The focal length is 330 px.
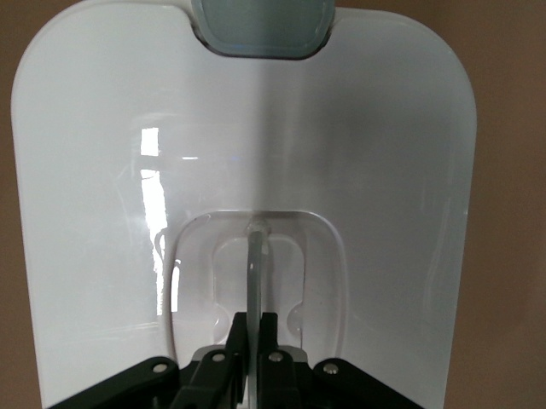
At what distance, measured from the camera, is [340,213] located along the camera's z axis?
0.674 feet

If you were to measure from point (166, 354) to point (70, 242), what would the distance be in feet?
0.292

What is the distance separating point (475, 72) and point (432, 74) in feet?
0.518

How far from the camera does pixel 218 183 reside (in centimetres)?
19.6

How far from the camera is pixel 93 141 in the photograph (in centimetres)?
18.6

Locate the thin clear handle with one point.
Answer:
(257, 256)

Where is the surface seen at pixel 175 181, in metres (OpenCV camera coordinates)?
(-0.059, -0.015, 0.193)

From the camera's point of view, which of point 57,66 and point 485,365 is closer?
point 57,66

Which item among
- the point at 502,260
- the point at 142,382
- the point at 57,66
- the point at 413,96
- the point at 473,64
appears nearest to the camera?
the point at 142,382

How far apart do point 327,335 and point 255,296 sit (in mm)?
81

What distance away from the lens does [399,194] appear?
0.677 ft

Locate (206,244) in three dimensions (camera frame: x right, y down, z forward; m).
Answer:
(-0.042, 0.022, 0.201)

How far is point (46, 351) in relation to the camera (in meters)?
0.190

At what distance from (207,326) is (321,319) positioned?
0.072 meters

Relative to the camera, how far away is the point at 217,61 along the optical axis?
0.597ft

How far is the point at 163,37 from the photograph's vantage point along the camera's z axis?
0.178 meters

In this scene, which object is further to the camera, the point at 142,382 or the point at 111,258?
the point at 111,258

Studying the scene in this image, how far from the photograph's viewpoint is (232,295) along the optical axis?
0.667ft
